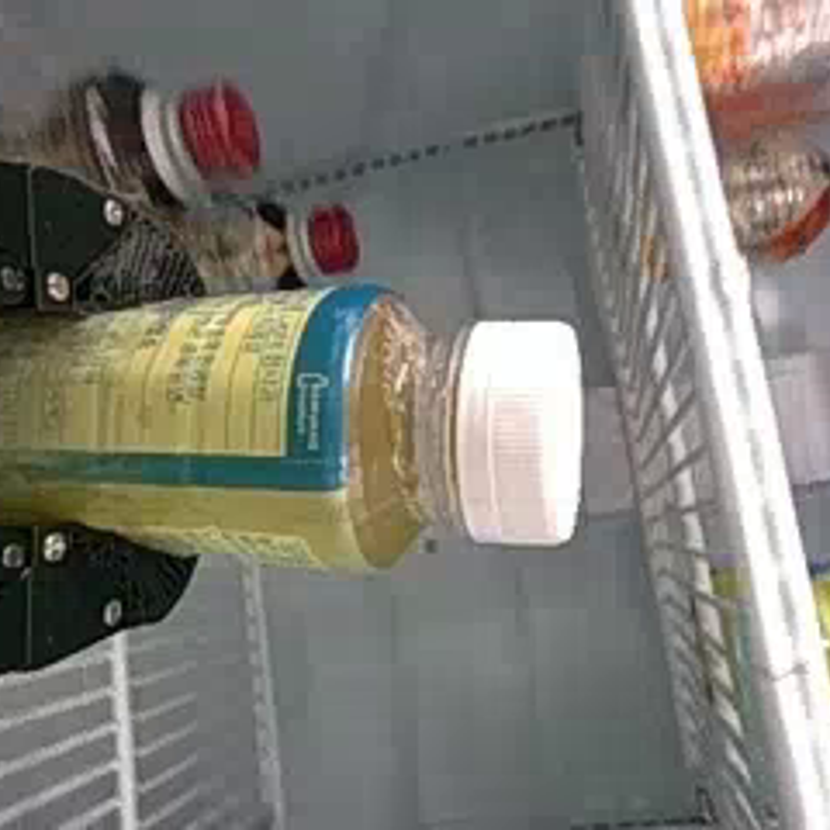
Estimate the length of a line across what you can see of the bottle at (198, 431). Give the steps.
Actual size ~ 4.7 cm
Endpoints: (198, 302), (198, 551)
Size in pixels = 551 - 302 = 249 px
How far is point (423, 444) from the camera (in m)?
0.133
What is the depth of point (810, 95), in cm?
24.9
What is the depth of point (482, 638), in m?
0.518
